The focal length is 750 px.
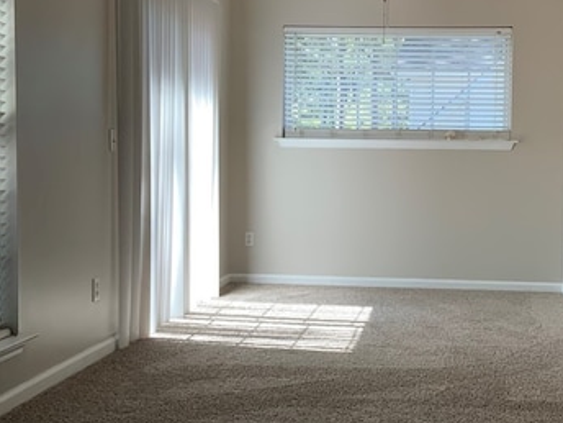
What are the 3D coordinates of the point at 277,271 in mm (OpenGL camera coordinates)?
(-26, -501, -6431)

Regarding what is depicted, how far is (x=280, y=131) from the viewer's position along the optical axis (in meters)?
6.35

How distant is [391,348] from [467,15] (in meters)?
3.04

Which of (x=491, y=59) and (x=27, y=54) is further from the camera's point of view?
(x=491, y=59)

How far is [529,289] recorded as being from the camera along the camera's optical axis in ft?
19.7

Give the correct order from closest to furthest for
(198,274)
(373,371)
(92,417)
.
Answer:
1. (92,417)
2. (373,371)
3. (198,274)

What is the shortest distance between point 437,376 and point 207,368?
1176 mm

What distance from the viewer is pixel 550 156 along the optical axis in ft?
19.4

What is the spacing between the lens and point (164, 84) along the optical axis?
4749 mm

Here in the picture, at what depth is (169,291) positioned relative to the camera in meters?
4.95

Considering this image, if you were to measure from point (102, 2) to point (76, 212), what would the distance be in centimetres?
113

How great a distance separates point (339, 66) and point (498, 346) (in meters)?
2.89

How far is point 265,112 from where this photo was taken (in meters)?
6.35

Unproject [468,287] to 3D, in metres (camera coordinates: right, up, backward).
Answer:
(1.55, -0.63, -6.13)

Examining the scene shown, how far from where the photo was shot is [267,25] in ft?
20.7

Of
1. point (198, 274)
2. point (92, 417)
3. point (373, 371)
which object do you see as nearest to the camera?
point (92, 417)

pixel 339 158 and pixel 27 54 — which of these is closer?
pixel 27 54

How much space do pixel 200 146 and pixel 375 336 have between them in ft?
6.21

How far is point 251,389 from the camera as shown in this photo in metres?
3.59

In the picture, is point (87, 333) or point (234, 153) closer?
point (87, 333)

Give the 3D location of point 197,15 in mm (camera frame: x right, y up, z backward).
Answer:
(-581, 1366, -5324)

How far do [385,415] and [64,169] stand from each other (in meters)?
1.91

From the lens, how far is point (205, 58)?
555 centimetres
